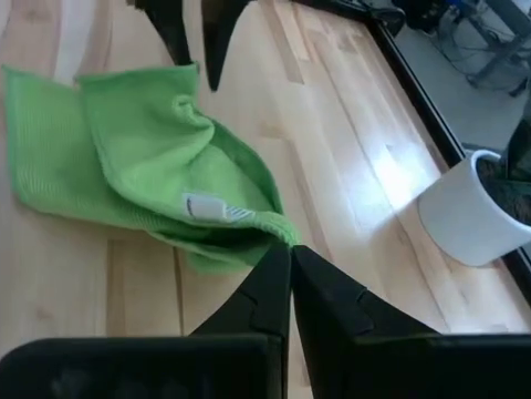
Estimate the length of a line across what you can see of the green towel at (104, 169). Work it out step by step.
Actual size ≈ 17.4 cm
Edge pixels: (10, 171), (266, 166)
Size in pixels = √((266 − 10)² + (171 − 166)²) = 256 px
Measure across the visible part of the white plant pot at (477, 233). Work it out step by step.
Actual size ≈ 9.4 cm
Edge pixels: (450, 170), (511, 249)
Size in pixels = √((511 − 450)² + (249 − 170)²) = 100 px
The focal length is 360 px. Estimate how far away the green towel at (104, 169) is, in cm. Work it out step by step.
Distance = focal length × actual size ÷ size in pixels = 360 × 17.4 ÷ 256 = 24.5 cm
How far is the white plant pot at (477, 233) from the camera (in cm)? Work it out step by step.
Distance = focal length × actual size ÷ size in pixels = 360 × 9.4 ÷ 100 = 33.8 cm
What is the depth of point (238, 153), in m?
0.283
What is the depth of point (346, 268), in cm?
30.6
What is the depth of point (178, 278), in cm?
24.4
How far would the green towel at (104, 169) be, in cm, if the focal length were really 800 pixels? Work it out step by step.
Distance = focal length × actual size ÷ size in pixels = 800 × 17.4 ÷ 256 = 54.4 cm
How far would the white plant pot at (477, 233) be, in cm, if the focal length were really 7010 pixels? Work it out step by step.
Distance = focal length × actual size ÷ size in pixels = 7010 × 9.4 ÷ 100 = 658.9 cm
